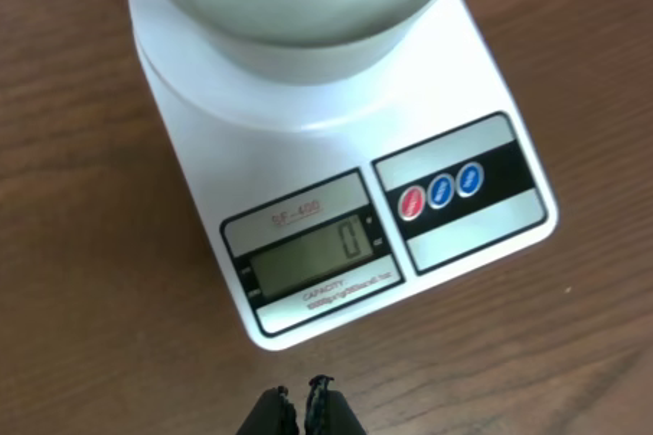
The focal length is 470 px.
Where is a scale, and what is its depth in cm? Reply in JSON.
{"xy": [193, 117], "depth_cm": 20.9}
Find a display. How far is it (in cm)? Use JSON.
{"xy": [323, 254], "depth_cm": 20.6}
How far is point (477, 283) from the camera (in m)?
0.222
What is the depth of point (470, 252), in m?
0.210
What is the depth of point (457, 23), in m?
0.218
